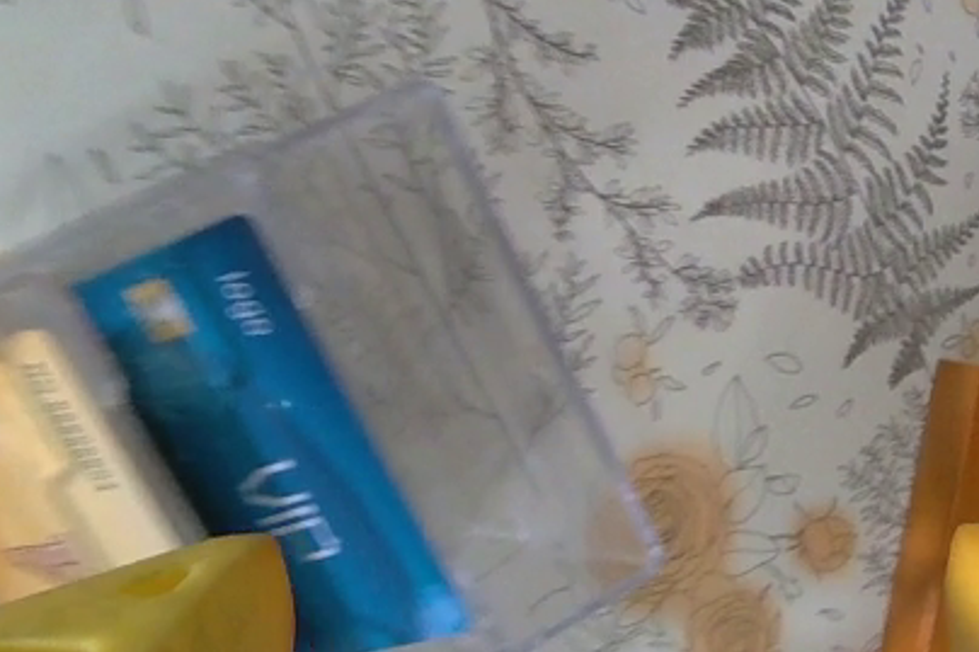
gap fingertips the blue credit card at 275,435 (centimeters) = 9.6
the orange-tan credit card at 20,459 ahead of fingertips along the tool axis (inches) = 2.4
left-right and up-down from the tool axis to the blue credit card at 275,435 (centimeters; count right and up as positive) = -6.0, -3.5
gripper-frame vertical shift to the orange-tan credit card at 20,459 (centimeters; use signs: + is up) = -3.5
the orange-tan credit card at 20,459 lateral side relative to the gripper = left
